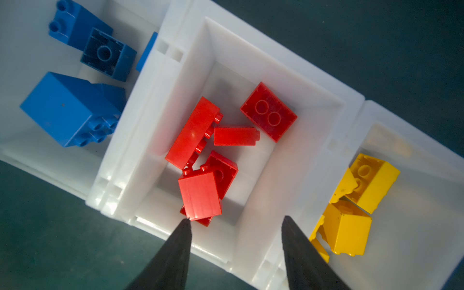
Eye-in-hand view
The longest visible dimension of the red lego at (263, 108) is 1.9 inches.
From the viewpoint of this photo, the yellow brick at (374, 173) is 6.3 inches away.
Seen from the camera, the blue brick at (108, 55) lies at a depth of 6.1 inches.
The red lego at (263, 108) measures 1.2 inches across.
